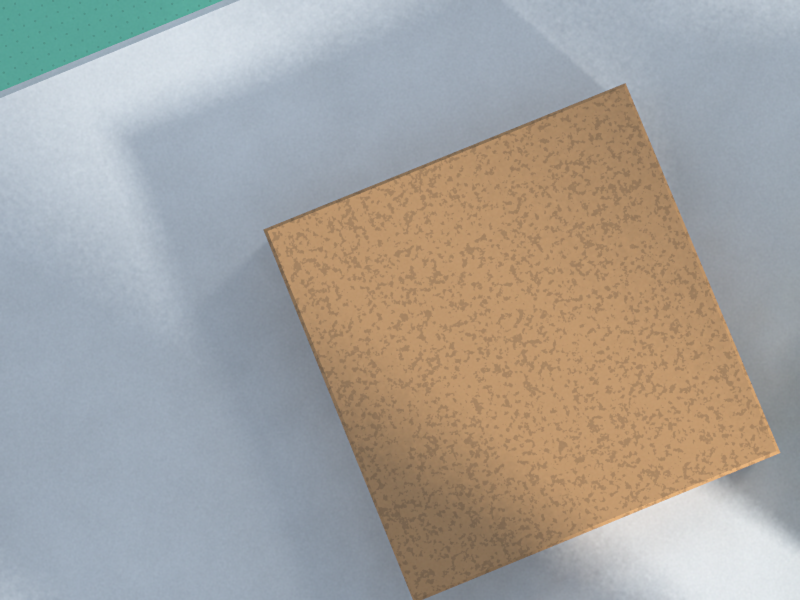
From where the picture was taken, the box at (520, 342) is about 45.3 cm away.
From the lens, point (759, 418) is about 45.1 cm away.
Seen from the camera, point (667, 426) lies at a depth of 45.1 cm.
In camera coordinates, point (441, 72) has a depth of 47.9 cm.
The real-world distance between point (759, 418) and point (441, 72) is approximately 11.1 cm.
